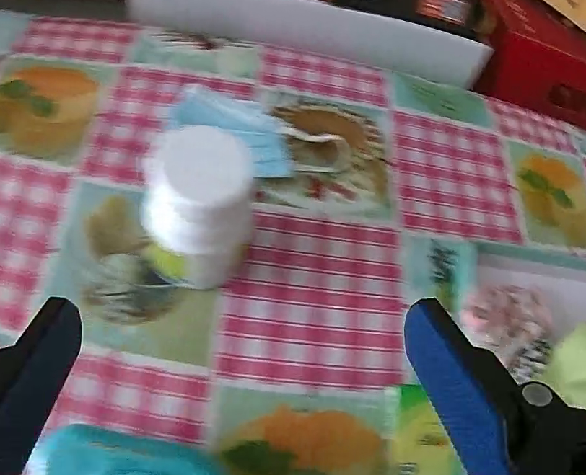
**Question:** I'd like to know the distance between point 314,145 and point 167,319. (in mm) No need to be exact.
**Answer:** They're about 182 millimetres apart.

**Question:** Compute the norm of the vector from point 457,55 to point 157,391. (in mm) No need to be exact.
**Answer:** About 444 millimetres apart.

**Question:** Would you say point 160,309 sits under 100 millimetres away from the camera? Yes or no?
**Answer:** no

